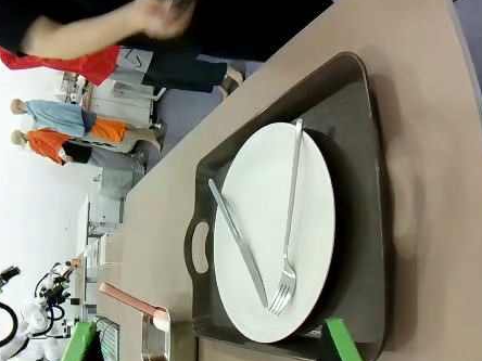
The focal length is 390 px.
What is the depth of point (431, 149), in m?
0.287
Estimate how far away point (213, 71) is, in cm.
247.7
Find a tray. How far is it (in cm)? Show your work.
Location: (332, 100)
Edges: (288, 91), (288, 356)
Apparent size = 356 - 91 = 265 px
Actual size: about 29.6 cm
Depth = focal length * actual size / apparent size = 390 * 29.6 / 265 = 43.6 cm
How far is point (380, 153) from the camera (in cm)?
32.4
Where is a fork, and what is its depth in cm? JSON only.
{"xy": [281, 299], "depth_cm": 43.1}
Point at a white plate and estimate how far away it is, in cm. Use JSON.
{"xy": [255, 189], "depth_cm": 50.8}
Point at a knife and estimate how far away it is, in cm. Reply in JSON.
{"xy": [245, 252], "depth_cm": 51.0}
